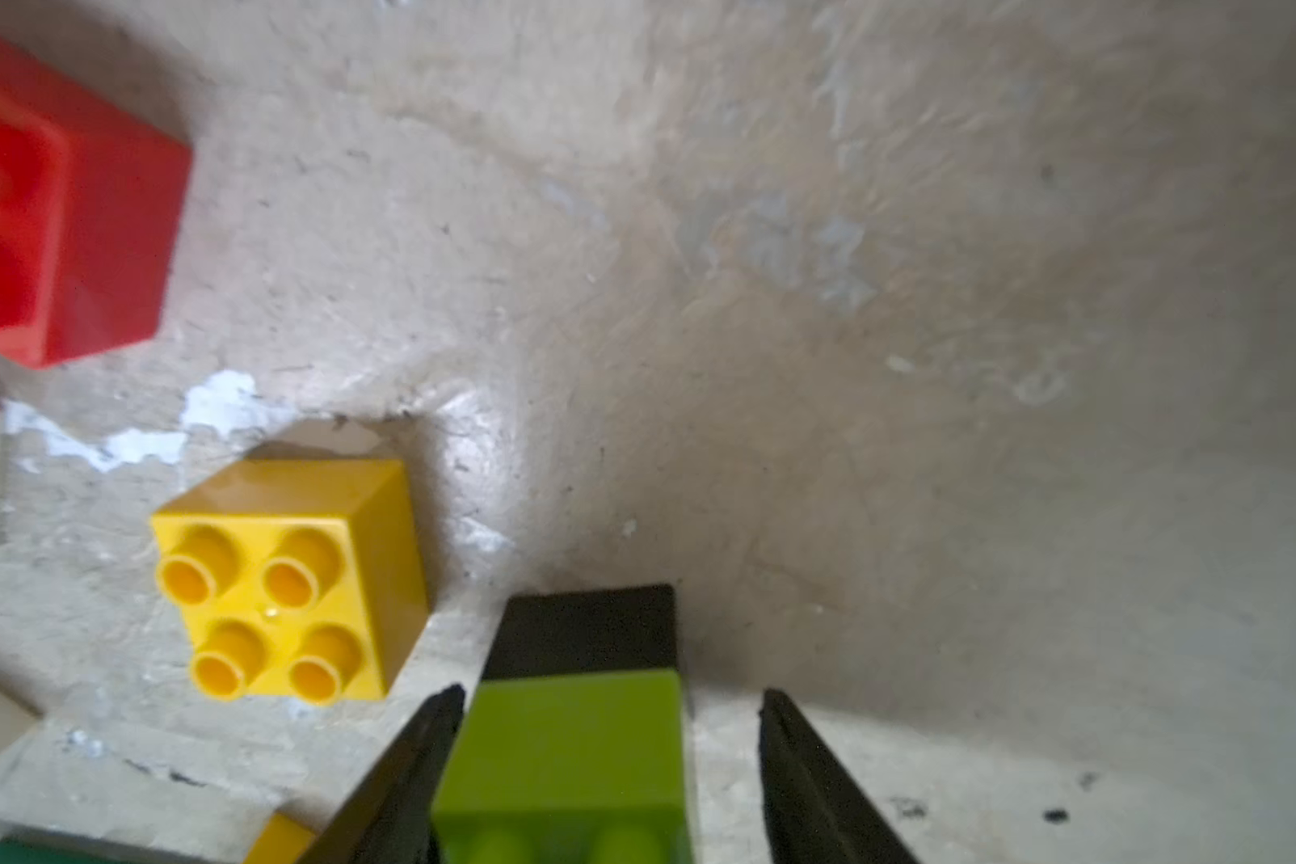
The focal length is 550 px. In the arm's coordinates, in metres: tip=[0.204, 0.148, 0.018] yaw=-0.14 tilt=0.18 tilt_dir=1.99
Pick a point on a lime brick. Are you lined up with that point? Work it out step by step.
Lime brick: at (566, 756)
Where the gripper would land: (609, 671)
Gap right in the picture ≈ -0.003 m
Gap up in the picture ≈ 0.016 m, after correcting for the viewing angle (in raw pixels, the point is below the landing spot)
Picture right, in the arm's axes = (cos(yaw), sin(yaw)) = (cos(-0.14), sin(-0.14)) = (0.990, -0.140)
Picture up, in the arm's axes = (-sin(yaw), cos(yaw)) = (0.140, 0.990)
Move = gap right × picture right + gap up × picture up = -0.003 × (0.990, -0.140) + 0.016 × (0.140, 0.990) = (-0.001, 0.016) m
Target = tip + move = (0.204, 0.148) + (-0.001, 0.016) = (0.203, 0.164) m
Length of the move = √((-0.001)² + 0.016²) = 0.016 m
Lined up (within 0.02 m)? 0.016 < 0.02, so yes
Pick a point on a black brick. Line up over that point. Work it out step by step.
Black brick: at (586, 631)
Where the gripper would land: (609, 671)
Gap right in the picture ≈ -0.003 m
Gap up in the picture ≈ 0.017 m
Picture right, in the arm's axes = (cos(yaw), sin(yaw)) = (cos(-0.14), sin(-0.14)) = (0.990, -0.140)
Picture up, in the arm's axes = (-sin(yaw), cos(yaw)) = (0.140, 0.990)
Move = gap right × picture right + gap up × picture up = -0.003 × (0.990, -0.140) + 0.017 × (0.140, 0.990) = (-0.001, 0.017) m
Target = tip + move = (0.204, 0.148) + (-0.001, 0.017) = (0.203, 0.165) m
Length of the move = √((-0.001)² + 0.017²) = 0.017 m
Already lined up (within 0.02 m)? 0.017 < 0.02, so yes
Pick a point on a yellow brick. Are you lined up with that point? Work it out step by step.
Yellow brick: at (288, 583)
Where the gripper would land: (609, 671)
Gap right in the picture ≈ -0.047 m
Gap up in the picture ≈ 0.030 m
Picture right, in the arm's axes = (cos(yaw), sin(yaw)) = (cos(-0.14), sin(-0.14)) = (0.990, -0.140)
Picture up, in the arm's axes = (-sin(yaw), cos(yaw)) = (0.140, 0.990)
Move = gap right × picture right + gap up × picture up = -0.047 × (0.990, -0.140) + 0.030 × (0.140, 0.990) = (-0.042, 0.036) m
Target = tip + move = (0.204, 0.148) + (-0.042, 0.036) = (0.162, 0.184) m
Length of the move = √((-0.042)² + 0.036²) = 0.055 m
Lined up (within 0.02 m)? 0.055 ≥ 0.02, so no
